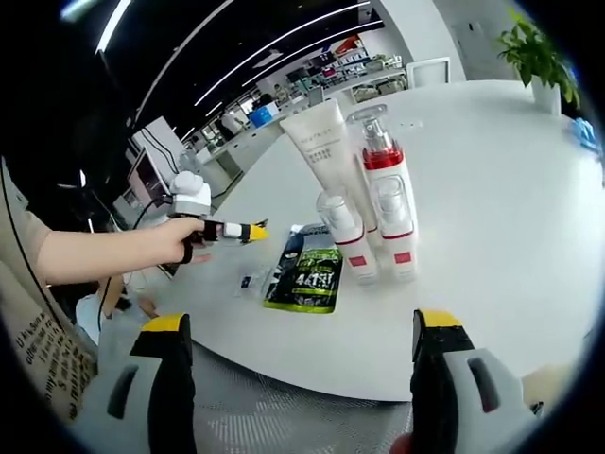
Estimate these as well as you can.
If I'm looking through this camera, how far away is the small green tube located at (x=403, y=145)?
I don't see the small green tube anywhere in the frame.
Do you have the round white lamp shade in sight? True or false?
False
Can you see a small bottle? True or false?
True
So how far away from us is the tall pump bottle in this picture?
0.13 meters
Point to a white tube.
(x=326, y=151)
